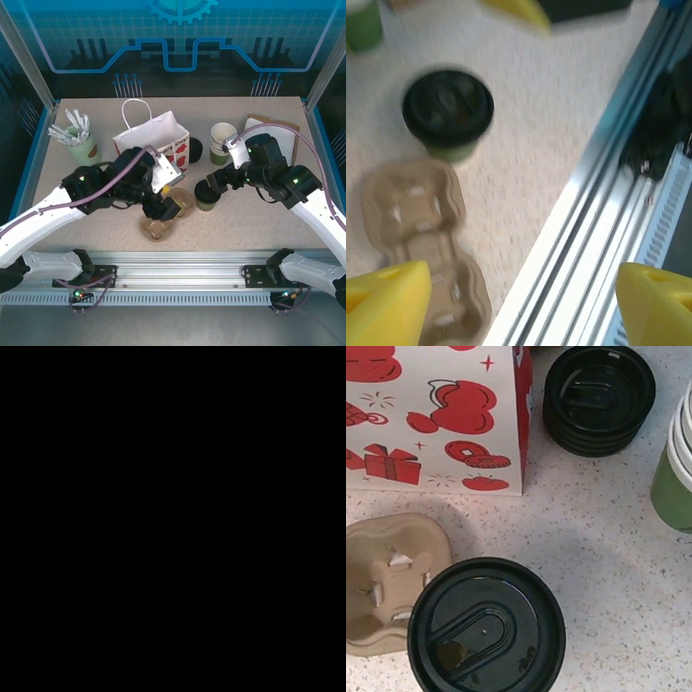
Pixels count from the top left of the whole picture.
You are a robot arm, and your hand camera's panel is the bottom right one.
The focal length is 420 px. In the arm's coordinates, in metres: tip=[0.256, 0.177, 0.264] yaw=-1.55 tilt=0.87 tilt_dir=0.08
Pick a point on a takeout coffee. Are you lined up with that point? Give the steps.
Takeout coffee: pixel (486, 638)
Going straight down, the gripper lands at: (522, 673)
Error right in the image ≈ -0.019 m
Error up in the image ≈ 0.017 m
Image right, in the arm's axes = (cos(yaw), sin(yaw)) = (cos(-1.55), sin(-1.55)) = (0.021, -1.000)
Image up, in the arm's axes = (-sin(yaw), cos(yaw)) = (1.000, 0.021)
Move = error right * image right + error up * image up = -0.019 * (0.021, -1.000) + 0.017 * (1.000, 0.021) = (0.017, 0.019) m
New position = tip + move = (0.256, 0.177) + (0.017, 0.019) = (0.273, 0.196) m
Distance to move = sqrt(0.017^2 + 0.019^2) = 0.025 m
Lined up (within 0.02 m)? 0.025 >= 0.02, so no
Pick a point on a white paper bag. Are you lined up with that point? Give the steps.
White paper bag: pixel (365, 358)
Going straight down, the gripper lands at: (522, 673)
Error right in the image ≈ -0.075 m
Error up in the image ≈ 0.154 m
Image right, in the arm's axes = (cos(yaw), sin(yaw)) = (cos(-1.55), sin(-1.55)) = (0.021, -1.000)
Image up, in the arm's axes = (-sin(yaw), cos(yaw)) = (1.000, 0.021)
Move = error right * image right + error up * image up = -0.075 * (0.021, -1.000) + 0.154 * (1.000, 0.021) = (0.152, 0.078) m
New position = tip + move = (0.256, 0.177) + (0.152, 0.078) = (0.408, 0.255) m
Distance to move = sqrt(0.152^2 + 0.078^2) = 0.171 m
Lined up (within 0.02 m)? 0.171 >= 0.02, so no
